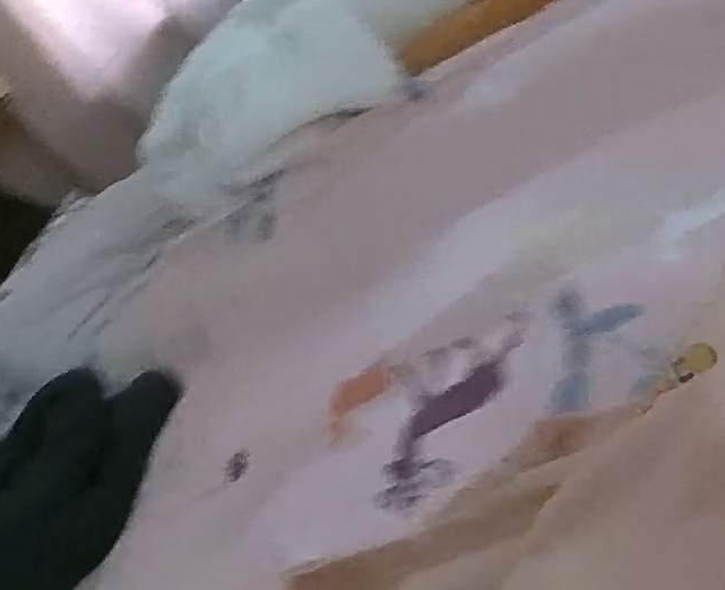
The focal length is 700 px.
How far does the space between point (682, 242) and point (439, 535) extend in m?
0.18

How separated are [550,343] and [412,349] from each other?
10.8 cm

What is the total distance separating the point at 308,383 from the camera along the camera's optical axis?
1.614 feet

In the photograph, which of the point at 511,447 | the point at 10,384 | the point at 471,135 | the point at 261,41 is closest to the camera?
the point at 511,447

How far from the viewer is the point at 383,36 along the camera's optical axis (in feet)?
2.05

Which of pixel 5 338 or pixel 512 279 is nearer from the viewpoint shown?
pixel 512 279

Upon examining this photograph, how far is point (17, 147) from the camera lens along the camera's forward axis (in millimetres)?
1515

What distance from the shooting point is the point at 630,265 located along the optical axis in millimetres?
326

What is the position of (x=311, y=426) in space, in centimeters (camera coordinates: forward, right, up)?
(43.6, -3.3, -8.2)

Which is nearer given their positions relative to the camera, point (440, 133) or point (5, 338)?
point (440, 133)

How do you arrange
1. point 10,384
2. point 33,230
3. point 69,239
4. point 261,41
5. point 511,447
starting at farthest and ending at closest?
point 33,230 > point 69,239 > point 10,384 > point 261,41 > point 511,447

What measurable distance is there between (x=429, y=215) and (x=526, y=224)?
0.12m

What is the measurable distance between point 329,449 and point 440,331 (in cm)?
9.3

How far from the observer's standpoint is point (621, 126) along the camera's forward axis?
0.45 metres

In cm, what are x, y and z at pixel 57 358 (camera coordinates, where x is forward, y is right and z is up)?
(84.0, -39.6, -6.3)

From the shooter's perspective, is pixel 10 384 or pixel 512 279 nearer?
pixel 512 279

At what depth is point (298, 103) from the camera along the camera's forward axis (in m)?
0.63

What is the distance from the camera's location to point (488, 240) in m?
0.46

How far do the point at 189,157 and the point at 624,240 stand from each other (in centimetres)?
50.6

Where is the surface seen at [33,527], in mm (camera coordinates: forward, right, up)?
(546, -299, -185)

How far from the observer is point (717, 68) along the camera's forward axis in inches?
16.21

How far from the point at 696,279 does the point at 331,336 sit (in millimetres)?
298

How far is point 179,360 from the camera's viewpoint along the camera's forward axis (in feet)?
2.41
